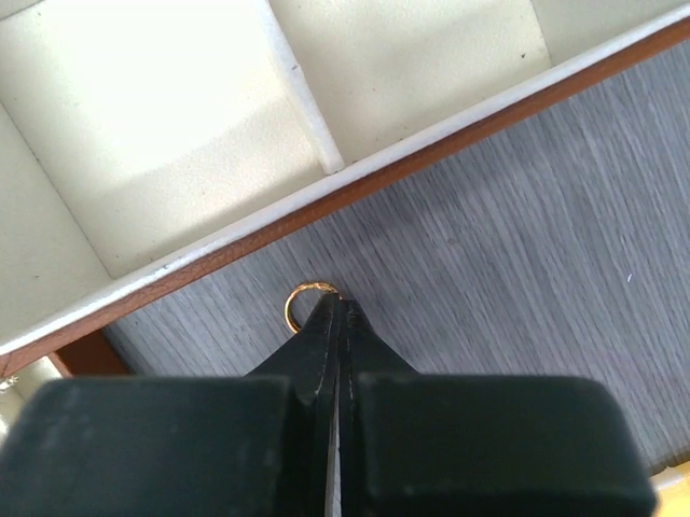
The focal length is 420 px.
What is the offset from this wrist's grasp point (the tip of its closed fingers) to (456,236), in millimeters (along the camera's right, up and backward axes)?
(42, 26, -1)

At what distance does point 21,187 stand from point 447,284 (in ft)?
0.445

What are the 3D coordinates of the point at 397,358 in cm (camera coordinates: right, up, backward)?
(1.1, -2.2, -9.2)

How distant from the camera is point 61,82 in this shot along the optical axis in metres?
0.125

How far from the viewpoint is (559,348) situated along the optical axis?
0.162 meters

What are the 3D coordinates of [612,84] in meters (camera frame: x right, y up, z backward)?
(0.092, 0.060, -0.144)

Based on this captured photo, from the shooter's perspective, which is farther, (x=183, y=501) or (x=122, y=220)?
(x=122, y=220)

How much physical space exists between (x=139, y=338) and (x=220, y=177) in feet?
0.213

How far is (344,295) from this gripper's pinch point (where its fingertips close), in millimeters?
5

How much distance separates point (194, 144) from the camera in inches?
5.19

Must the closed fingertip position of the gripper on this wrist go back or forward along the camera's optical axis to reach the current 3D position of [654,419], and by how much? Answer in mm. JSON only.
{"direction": "forward", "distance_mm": 23}

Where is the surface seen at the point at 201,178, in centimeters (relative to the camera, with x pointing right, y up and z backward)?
(-4.6, 2.5, -13.4)

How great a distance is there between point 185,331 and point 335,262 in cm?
5.8

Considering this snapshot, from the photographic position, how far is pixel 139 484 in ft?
0.096

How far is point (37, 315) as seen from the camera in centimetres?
9.8

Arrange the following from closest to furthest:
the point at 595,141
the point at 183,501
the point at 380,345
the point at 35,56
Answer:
the point at 183,501 < the point at 380,345 < the point at 35,56 < the point at 595,141

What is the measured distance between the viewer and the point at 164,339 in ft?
0.488

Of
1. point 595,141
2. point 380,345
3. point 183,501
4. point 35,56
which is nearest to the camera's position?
point 183,501

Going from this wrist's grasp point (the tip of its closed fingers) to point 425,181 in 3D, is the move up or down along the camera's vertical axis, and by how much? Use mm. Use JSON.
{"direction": "up", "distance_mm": 44}

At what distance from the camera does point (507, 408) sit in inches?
1.28

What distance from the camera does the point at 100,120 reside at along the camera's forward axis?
5.05 inches

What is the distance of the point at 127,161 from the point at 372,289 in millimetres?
90

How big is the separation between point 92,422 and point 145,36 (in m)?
0.128

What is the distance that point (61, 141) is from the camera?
128mm

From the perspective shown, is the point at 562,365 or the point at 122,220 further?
the point at 562,365

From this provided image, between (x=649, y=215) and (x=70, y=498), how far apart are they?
18.5 centimetres

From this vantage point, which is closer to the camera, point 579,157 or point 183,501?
point 183,501
